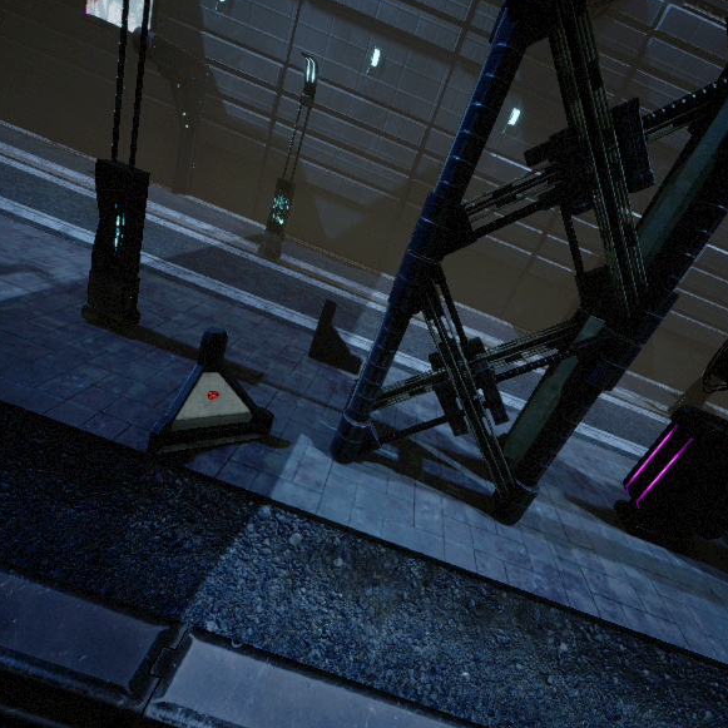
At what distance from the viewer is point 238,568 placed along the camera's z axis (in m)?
4.59

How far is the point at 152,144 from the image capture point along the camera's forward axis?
1747 centimetres

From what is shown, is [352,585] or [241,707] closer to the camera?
[241,707]

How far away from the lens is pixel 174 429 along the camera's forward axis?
4925 mm

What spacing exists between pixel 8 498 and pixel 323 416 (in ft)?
12.8

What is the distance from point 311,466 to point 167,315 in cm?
448

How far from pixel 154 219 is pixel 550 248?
49.0 ft

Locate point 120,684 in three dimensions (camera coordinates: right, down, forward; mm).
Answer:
(-1875, 2481, 3135)

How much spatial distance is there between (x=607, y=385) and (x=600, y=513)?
344 cm

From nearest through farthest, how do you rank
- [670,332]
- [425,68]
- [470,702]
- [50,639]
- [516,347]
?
[50,639], [470,702], [516,347], [425,68], [670,332]

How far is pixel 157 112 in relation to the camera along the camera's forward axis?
16.7m

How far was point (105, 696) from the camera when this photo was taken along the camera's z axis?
10.0 ft

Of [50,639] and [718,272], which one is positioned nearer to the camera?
[50,639]

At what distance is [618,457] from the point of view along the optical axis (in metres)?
9.22

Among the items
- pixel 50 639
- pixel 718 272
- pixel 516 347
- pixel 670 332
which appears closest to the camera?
pixel 50 639

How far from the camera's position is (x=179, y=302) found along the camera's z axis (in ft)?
27.6

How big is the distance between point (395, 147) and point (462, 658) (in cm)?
1662

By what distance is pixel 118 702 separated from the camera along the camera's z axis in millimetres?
3047

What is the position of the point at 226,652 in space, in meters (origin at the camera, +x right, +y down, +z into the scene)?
(-1.21, 2.54, 3.55)

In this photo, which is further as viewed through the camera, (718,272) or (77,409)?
(718,272)

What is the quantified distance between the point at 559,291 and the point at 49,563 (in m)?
18.6

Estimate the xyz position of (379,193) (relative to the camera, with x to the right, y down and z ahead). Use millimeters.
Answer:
(653, -7100, 16769)

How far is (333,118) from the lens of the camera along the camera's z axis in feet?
52.4
